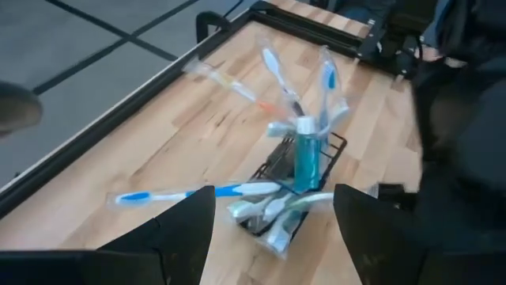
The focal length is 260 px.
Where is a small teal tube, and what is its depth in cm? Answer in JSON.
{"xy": [308, 143], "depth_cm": 31.4}
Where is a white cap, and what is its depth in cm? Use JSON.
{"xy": [306, 121], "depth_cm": 31.5}
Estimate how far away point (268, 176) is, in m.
0.31
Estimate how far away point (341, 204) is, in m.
0.10
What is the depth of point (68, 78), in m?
1.77
